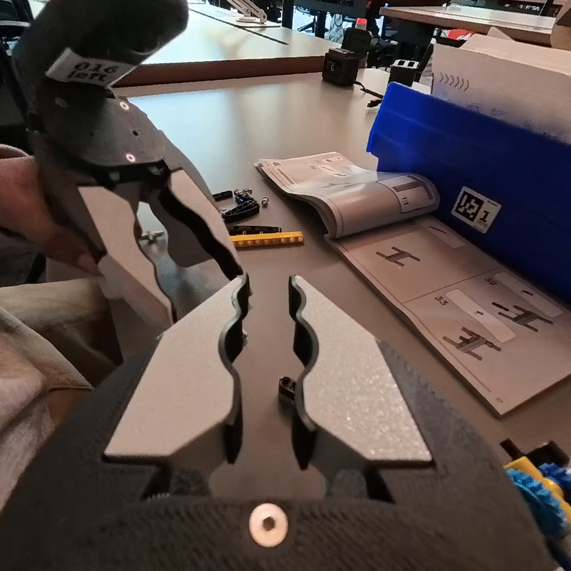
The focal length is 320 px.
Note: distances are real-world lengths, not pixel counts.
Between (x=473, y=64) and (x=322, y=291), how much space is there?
8.49 inches

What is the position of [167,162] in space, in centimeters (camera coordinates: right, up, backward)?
(-8.2, 8.5, -22.4)

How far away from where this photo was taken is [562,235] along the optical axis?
0.258 metres

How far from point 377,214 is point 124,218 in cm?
21.9

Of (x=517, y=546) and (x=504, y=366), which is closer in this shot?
(x=517, y=546)

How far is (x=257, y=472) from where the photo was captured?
158 millimetres

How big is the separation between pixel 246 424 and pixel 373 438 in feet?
0.415

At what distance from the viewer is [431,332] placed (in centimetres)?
23.2

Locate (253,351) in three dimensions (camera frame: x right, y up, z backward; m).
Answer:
(-0.022, -0.045, -0.212)

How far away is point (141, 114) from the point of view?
21.9 cm

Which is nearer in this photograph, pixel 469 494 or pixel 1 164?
pixel 469 494

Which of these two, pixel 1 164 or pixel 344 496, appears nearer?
pixel 344 496

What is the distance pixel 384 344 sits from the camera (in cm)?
9.4

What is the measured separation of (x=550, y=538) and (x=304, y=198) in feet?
0.943

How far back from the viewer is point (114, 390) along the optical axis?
7.4 centimetres

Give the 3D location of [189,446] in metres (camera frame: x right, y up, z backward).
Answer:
(-0.020, -0.033, -0.062)

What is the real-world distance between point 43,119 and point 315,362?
19.5 centimetres

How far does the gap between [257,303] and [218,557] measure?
0.671ft

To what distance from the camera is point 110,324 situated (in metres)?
0.288

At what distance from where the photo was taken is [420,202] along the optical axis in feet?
1.072

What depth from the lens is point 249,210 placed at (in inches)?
12.90
